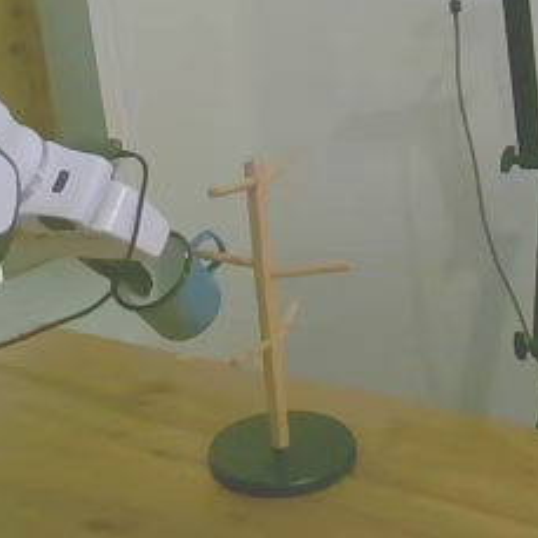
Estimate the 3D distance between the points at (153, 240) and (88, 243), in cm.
6.9
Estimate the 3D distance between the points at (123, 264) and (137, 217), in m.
0.115
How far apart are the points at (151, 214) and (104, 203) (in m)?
0.046
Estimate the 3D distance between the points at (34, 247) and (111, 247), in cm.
11.0
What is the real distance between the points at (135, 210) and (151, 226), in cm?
2.3
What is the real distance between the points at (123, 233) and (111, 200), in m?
0.030
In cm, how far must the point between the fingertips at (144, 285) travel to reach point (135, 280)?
3.2
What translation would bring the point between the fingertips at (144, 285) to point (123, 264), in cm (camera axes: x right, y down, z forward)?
-1.9, -2.4, -5.1
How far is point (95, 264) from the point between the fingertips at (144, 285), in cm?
6.7
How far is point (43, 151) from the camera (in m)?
0.782
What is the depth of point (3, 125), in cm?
74.4
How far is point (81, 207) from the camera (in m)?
0.757
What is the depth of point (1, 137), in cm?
74.0
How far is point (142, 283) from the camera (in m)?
0.926
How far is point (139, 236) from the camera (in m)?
0.790
